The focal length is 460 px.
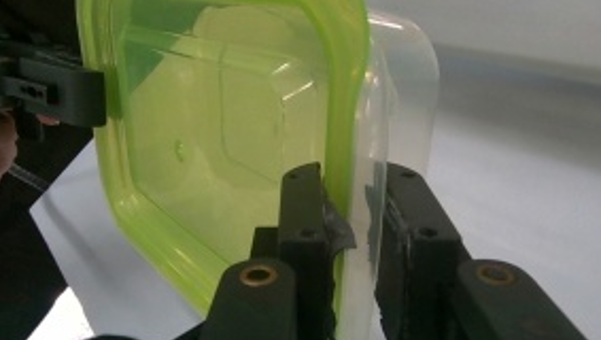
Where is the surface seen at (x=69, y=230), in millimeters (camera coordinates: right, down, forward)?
(-224, 59, 449)

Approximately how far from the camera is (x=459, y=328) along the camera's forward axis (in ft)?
0.226

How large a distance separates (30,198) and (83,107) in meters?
1.187

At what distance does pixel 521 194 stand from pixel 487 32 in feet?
0.359

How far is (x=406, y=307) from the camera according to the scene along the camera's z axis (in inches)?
2.95

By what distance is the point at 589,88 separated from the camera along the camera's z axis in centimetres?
23.8

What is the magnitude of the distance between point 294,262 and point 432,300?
0.024m

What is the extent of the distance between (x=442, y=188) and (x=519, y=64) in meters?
0.084

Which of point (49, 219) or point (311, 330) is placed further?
point (49, 219)

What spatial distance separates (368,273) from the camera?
90 millimetres

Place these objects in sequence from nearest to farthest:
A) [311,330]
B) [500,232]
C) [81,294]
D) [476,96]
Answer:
[311,330], [500,232], [476,96], [81,294]

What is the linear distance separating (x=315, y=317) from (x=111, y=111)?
0.195m

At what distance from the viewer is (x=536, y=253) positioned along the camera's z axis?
0.687 ft

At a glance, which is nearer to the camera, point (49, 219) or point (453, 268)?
point (453, 268)

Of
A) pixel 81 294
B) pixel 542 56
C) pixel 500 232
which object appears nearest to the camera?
pixel 500 232

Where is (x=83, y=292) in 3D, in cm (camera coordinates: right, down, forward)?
(-17.9, 10.1, 38.2)

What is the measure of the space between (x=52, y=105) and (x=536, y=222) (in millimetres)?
228

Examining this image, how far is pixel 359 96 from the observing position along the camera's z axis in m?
0.079

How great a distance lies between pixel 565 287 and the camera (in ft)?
0.641

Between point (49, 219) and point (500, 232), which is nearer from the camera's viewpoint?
point (500, 232)

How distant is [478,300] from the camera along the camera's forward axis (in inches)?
2.46

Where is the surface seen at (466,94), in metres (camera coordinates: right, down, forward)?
(0.101, -0.046, 0.280)

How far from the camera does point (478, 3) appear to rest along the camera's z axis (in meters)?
0.298
